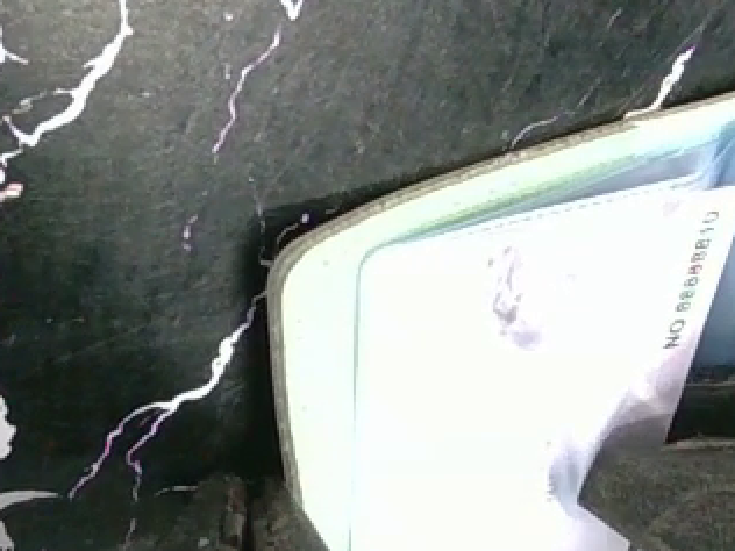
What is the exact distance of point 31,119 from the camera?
0.097 m

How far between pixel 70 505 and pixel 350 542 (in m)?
0.045

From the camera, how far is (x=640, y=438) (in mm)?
175

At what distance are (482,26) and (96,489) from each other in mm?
76

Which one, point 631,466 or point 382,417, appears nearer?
point 382,417

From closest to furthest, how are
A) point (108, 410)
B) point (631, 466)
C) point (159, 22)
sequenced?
point (159, 22) → point (108, 410) → point (631, 466)

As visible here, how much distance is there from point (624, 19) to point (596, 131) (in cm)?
1.4

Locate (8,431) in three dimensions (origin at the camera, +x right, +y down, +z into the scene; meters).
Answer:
(-0.044, 0.019, 0.118)

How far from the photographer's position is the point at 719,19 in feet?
0.469

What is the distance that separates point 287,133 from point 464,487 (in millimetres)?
71

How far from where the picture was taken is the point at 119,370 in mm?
121

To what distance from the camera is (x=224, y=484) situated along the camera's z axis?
0.422ft

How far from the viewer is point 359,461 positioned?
144mm

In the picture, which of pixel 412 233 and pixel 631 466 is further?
pixel 631 466

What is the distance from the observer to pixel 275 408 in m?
0.141

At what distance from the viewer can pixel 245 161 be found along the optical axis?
11.4cm

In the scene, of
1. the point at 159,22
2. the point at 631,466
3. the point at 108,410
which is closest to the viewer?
the point at 159,22

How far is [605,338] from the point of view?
15.6 centimetres

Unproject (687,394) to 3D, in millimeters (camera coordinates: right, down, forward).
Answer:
(53, 20, 175)

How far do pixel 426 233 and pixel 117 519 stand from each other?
0.192 ft

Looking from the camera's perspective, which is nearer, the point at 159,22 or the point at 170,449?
the point at 159,22

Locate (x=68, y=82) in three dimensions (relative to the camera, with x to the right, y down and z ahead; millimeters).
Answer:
(-29, -19, 97)

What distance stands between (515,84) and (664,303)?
0.048 m
